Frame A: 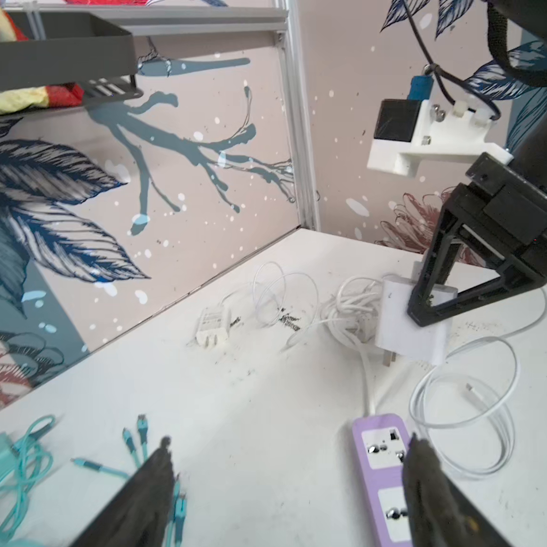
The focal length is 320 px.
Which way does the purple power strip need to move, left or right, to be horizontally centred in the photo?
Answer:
left
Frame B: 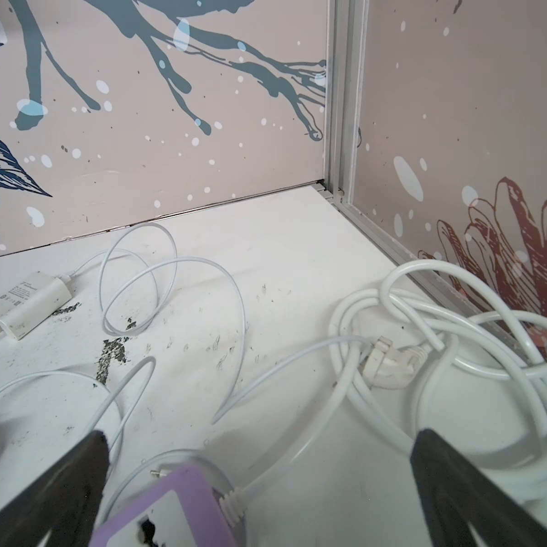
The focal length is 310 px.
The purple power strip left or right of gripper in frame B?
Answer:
left
